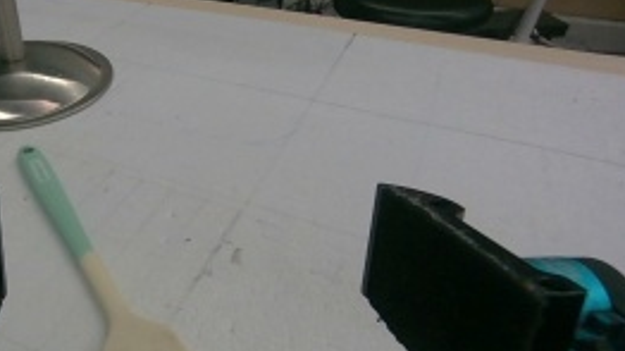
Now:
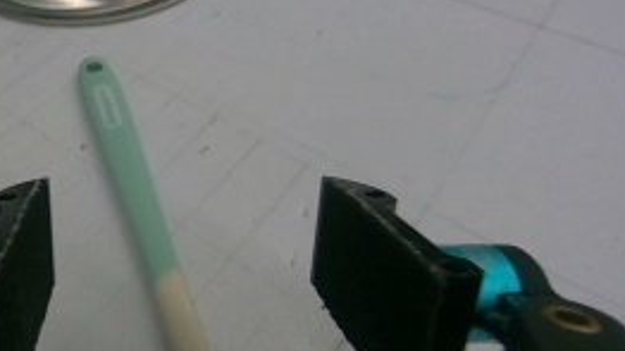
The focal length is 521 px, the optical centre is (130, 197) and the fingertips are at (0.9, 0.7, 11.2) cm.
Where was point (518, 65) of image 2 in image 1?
[300, 122]
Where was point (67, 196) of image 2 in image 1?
[18, 226]
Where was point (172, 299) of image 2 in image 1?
[93, 269]
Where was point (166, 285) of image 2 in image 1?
[86, 261]
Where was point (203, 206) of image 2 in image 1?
[109, 219]
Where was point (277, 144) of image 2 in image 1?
[153, 181]
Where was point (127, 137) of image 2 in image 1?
[55, 186]
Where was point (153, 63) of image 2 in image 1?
[68, 145]
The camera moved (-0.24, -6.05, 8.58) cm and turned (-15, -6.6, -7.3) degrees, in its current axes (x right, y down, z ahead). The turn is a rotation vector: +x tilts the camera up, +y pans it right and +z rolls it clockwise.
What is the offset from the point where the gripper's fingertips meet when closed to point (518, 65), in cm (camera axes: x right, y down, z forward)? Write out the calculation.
Same point in image 1: (300, 122)
Lens distortion: small
Corrected for the turn = (300, 122) rotated by (15, 6.6, 7.3) degrees = (404, -3)
Parallax in x = 404 - 518 = -114 px
Pixels from centre = 404 - 130 = 274 px
Depth = (focal length * move right - pixels from centre * move ahead) / parallax = (521 * (-0.24) - 274 * 8.58) / (-114) = (-125.04 - 2350.92) / (-114) = -2475.96 / (-114) = 21.7 cm
Right of the camera ~ 16.3 cm
Down from the camera ~ -5.6 cm
Offset = (right, down, depth) - fingertips = (16.3, -5.6, 21.7) - (0.9, 0.7, 11.2) = (15.4, -6.3, 10.5) cm
Between the fingers? no
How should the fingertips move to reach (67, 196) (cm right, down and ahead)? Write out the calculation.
Same point in image 1: (18, 226)
Lens distortion: small
Corrected for the turn = (18, 226) rotated by (15, 6.6, 7.3) degrees = (84, 78)
Parallax in y = 78 - 196 = -118 px
Pixels from centre = 78 - 197 = -119 px
Depth = (focal length * move down - pixels from centre * move ahead) / parallax = (521 * (-6.05) - (-119) * 8.58) / (-118) = (-3152.05 - (-1021.02)) / (-118) = -2131.03 / (-118) = 18.1 cm
Right of the camera = (x - centre x) * depth / focal length = (67 - 130) * 18.1 / 521 = -2.2 cm
Down from the camera = (y - centre y) * depth / focal length = (196 - 197) * 18.1 / 521 = 0.0 cm
Offset = (right, down, depth) - fingertips = (-2.2, 0.0, 18.1) - (0.9, 0.7, 11.2) = (-3.1, -0.7, 6.9) cm
Between the fingers? no
